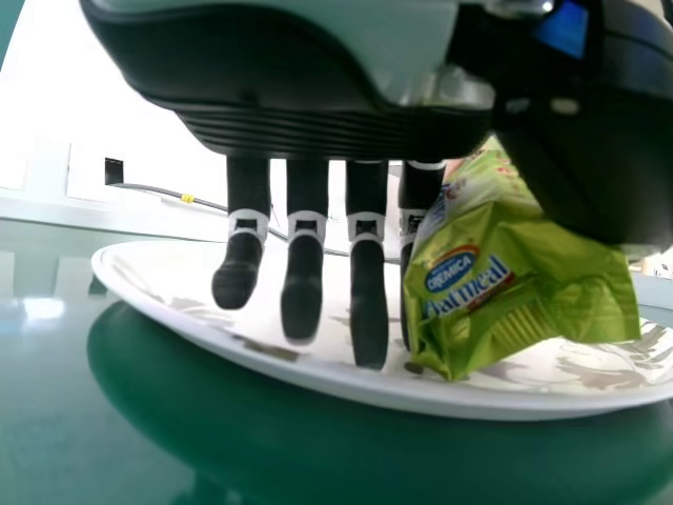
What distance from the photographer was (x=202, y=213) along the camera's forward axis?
1.491 ft
